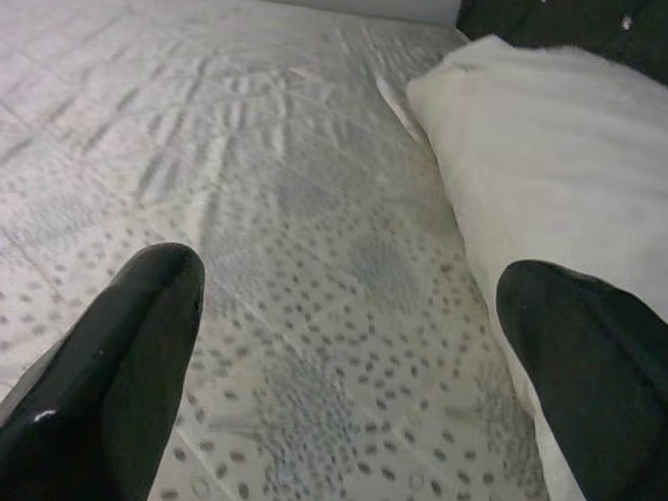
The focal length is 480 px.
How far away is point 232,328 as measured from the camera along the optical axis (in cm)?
35.4

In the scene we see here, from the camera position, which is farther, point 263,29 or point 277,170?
point 263,29

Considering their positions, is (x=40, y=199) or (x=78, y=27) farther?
(x=78, y=27)

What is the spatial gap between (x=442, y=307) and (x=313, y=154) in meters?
0.283

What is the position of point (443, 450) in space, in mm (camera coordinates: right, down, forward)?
(71, 129, 307)

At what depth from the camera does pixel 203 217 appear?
18.05 inches

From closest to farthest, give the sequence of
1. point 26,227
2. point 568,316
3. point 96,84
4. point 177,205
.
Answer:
point 568,316, point 26,227, point 177,205, point 96,84

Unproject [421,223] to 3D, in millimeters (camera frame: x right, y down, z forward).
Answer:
(99, -30, 529)

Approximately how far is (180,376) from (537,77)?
0.502 m

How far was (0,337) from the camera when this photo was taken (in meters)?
0.316

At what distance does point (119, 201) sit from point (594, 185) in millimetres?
413

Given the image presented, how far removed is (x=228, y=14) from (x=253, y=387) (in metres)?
1.038

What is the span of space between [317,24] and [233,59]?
1.280 ft

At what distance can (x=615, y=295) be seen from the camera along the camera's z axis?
0.079 meters

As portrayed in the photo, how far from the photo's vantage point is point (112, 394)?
0.061 m

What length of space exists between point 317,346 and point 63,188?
0.993 ft

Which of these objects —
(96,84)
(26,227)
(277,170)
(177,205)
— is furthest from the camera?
(96,84)

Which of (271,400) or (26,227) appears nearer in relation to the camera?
(271,400)

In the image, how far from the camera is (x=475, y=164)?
0.452m

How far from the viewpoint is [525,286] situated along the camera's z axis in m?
0.096

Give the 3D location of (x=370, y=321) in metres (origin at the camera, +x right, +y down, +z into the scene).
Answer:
(0.031, 0.058, 0.388)

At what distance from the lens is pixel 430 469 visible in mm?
294

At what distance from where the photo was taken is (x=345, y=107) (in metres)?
0.760
